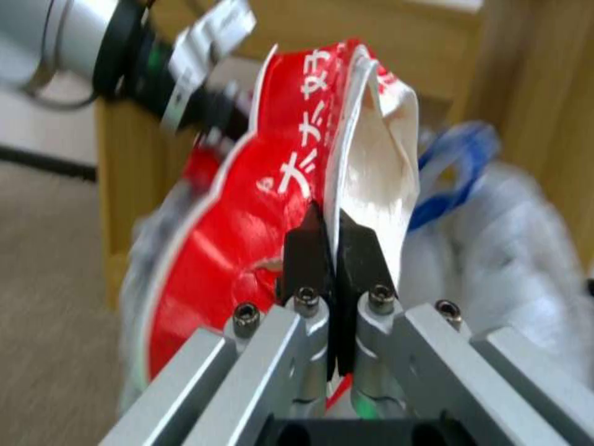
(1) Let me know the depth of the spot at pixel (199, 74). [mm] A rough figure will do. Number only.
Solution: 242
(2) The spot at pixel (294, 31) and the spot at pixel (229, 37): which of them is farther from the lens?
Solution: spot at pixel (294, 31)
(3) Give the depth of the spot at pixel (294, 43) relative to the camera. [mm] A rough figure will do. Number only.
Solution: 431
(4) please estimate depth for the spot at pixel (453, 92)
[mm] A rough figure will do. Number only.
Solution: 433
